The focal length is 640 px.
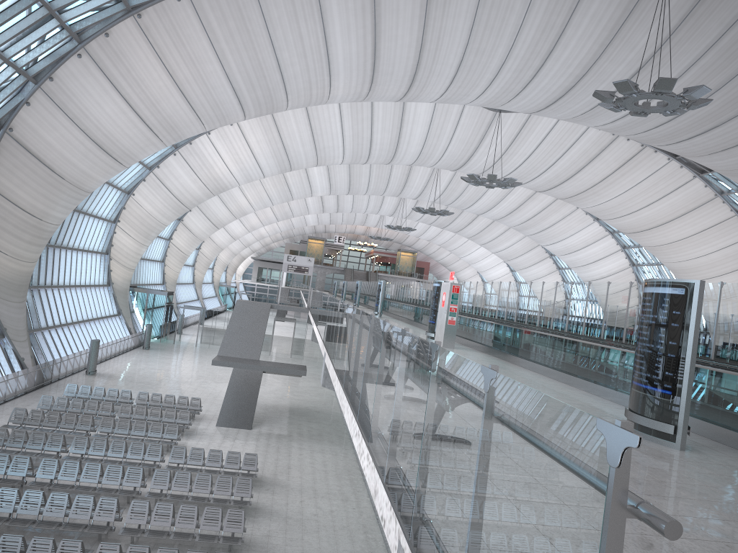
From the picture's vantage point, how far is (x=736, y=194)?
4430 centimetres

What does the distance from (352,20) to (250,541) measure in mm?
19719

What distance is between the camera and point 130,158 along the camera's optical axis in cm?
2979

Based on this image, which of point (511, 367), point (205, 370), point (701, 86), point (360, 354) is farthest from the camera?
point (205, 370)

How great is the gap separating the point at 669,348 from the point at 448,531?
5494 millimetres

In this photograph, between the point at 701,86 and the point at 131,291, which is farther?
the point at 131,291

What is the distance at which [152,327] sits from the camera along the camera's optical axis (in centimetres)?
5094

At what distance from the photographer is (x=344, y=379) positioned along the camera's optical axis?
821 centimetres

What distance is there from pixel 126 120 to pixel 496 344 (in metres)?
18.9

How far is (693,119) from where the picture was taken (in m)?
31.0

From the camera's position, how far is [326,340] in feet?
42.9

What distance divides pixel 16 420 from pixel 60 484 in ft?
20.7

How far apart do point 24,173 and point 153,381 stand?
12703 millimetres

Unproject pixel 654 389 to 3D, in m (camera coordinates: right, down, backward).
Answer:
(3.28, 1.30, -7.34)

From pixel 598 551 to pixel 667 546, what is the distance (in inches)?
113

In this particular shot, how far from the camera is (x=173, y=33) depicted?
2437 centimetres

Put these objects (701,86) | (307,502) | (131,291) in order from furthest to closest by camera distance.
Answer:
(131,291) > (701,86) > (307,502)

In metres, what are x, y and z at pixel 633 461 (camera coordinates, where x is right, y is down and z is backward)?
(2.54, 1.77, -6.13)

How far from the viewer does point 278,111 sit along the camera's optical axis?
32.6 meters

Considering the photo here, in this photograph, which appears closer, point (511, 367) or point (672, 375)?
point (672, 375)

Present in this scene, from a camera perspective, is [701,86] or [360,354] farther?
[701,86]

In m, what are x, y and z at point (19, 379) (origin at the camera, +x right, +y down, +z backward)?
(-14.64, 4.30, -26.75)

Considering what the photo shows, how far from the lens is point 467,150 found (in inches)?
1846
